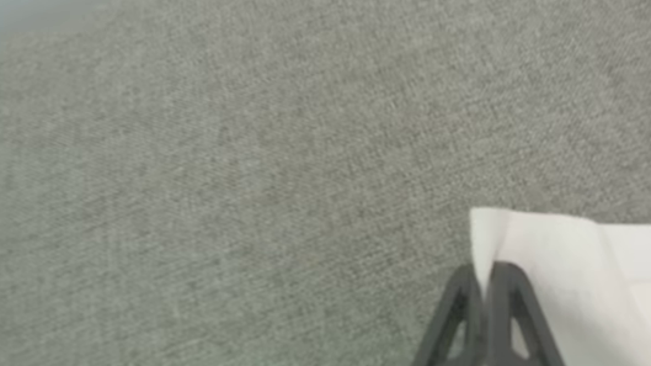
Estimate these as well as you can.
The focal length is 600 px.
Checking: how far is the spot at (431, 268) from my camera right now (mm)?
109 mm
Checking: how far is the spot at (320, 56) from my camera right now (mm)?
140 mm
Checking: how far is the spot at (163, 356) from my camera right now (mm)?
117 mm
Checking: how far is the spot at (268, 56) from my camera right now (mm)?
144 mm
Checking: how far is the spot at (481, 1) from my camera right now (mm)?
134 mm
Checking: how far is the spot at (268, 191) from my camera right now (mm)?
126 mm
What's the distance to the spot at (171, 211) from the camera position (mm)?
131 mm
